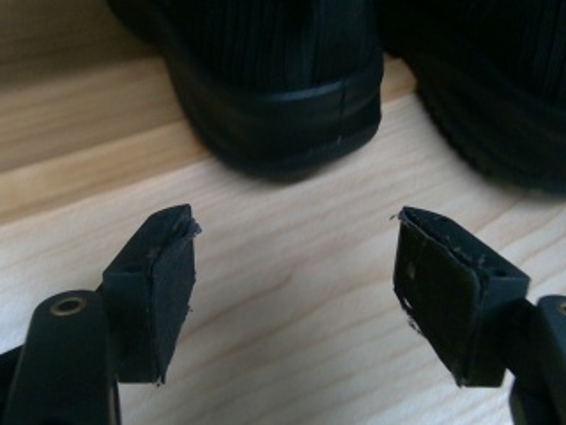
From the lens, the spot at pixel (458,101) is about 19.8 centimeters away.
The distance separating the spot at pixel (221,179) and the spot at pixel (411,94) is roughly 12.2 centimeters.
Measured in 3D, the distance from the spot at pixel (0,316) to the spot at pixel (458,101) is 22.7 centimeters.
